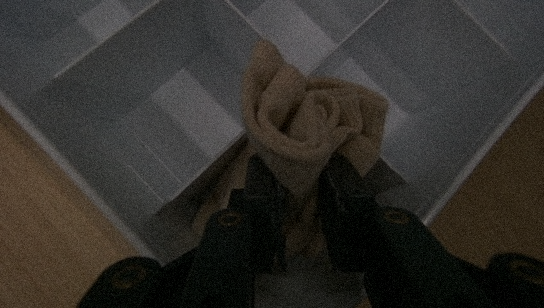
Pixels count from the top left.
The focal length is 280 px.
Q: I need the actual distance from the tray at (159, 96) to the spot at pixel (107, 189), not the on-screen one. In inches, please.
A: 3.5 in
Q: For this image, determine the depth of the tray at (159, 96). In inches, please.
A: 6.2 in
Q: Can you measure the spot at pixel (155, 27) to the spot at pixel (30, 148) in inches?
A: 4.0 in
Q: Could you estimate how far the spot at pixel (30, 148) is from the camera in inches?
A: 5.9 in
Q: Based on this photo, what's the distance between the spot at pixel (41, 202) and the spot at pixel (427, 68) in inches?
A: 8.9 in
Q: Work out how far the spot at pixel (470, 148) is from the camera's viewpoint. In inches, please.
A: 3.8 in
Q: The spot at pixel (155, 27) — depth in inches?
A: 4.7 in
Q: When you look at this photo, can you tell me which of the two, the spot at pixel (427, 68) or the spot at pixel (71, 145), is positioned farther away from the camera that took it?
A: the spot at pixel (427, 68)
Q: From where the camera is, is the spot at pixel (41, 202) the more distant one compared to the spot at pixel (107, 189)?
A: yes
